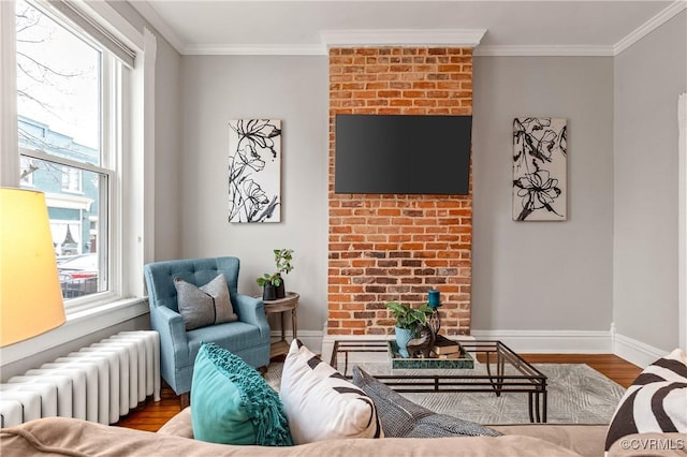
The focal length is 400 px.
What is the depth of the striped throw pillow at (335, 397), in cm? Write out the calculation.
Edges: (297, 338), (297, 444)
Actual size: about 20.8 cm
Size in pixels = 444 - 338 = 106 px
Depth = focal length * actual size / size in pixels = 400 * 20.8 / 106 = 78.5 cm
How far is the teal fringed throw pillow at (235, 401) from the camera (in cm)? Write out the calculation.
Edges: (214, 343), (214, 443)
Actual size: about 19.4 cm
Size in pixels = 443 - 343 = 100 px
Depth = focal length * actual size / size in pixels = 400 * 19.4 / 100 = 77.6 cm
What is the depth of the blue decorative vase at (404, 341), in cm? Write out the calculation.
Edges: (405, 328), (405, 358)
Actual size: about 17.2 cm
Size in pixels = 358 - 328 = 30 px
Depth = focal length * actual size / size in pixels = 400 * 17.2 / 30 = 229.3 cm
